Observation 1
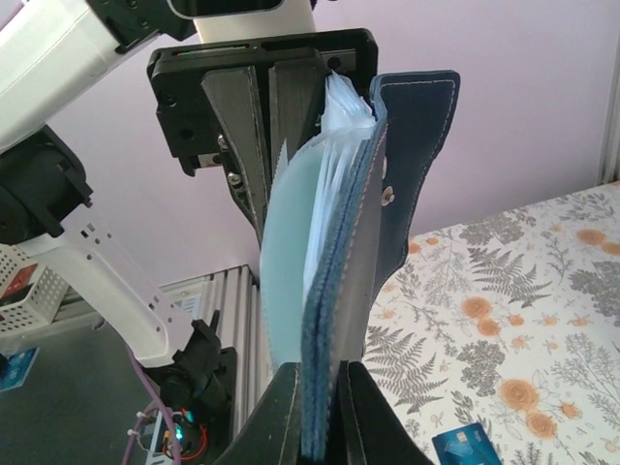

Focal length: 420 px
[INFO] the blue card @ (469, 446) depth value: 457 mm
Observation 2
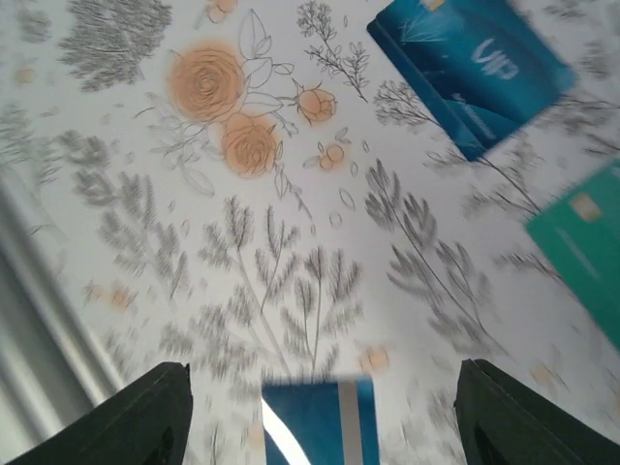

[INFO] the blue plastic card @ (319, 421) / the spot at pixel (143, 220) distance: 131 mm
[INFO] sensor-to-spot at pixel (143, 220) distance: 212 mm
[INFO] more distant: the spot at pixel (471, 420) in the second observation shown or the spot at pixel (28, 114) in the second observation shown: The spot at pixel (28, 114) in the second observation shown
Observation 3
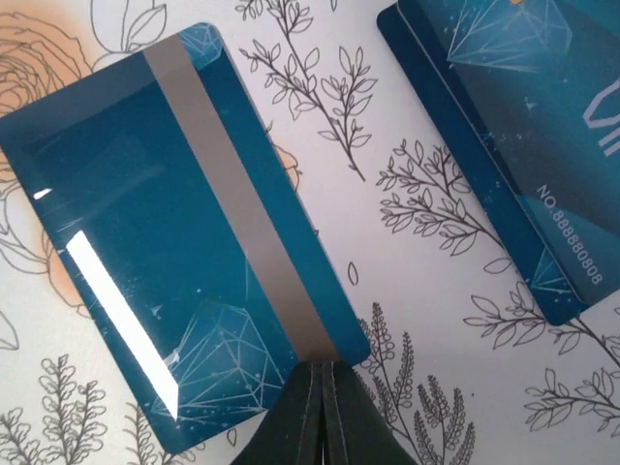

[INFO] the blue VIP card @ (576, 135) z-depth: 96 mm
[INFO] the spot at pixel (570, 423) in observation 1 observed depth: 447 mm
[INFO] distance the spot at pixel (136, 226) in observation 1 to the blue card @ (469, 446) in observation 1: 638 mm
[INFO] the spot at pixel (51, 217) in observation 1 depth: 369 mm
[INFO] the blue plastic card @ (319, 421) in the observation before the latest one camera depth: 196 mm
